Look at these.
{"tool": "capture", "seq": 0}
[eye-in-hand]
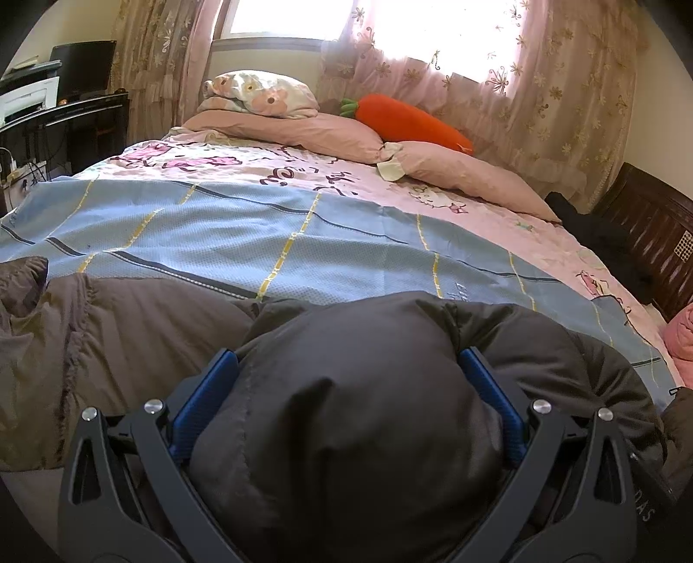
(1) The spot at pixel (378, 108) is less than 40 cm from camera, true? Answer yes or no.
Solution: no
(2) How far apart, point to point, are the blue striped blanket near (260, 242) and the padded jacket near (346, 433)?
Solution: 19.4 cm
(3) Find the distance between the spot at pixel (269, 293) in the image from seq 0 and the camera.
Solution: 18.2 cm
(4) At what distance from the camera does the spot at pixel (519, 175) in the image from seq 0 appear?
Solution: 94.7 cm
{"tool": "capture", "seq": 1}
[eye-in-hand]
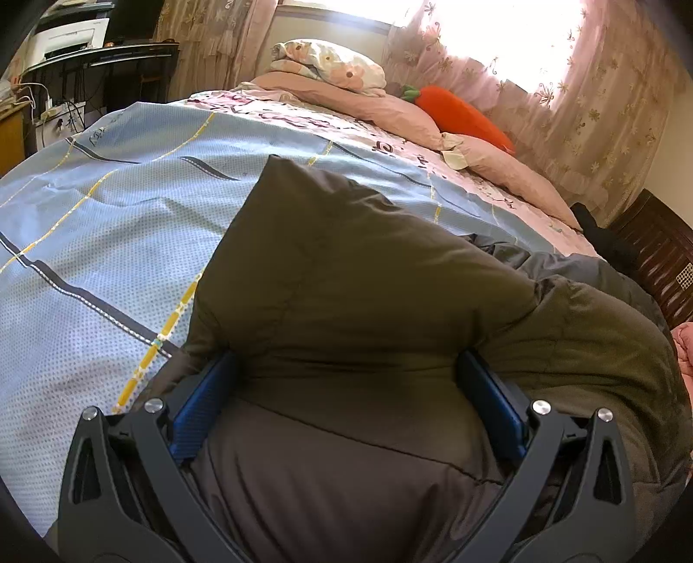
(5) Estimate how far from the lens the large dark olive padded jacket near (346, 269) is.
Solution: 9.9 cm
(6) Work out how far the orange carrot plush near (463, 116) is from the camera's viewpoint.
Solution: 80.8 cm
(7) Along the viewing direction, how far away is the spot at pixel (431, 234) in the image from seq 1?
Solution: 10.3 cm
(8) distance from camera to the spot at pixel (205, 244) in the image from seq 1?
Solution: 14.2 cm
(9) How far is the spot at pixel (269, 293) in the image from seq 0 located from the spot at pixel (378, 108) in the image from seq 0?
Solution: 88.4 cm
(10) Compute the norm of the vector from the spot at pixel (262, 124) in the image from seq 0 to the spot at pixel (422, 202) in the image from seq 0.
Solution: 50.2 cm
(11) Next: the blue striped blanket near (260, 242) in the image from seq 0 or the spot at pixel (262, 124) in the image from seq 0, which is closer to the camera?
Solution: the blue striped blanket near (260, 242) in the image from seq 0
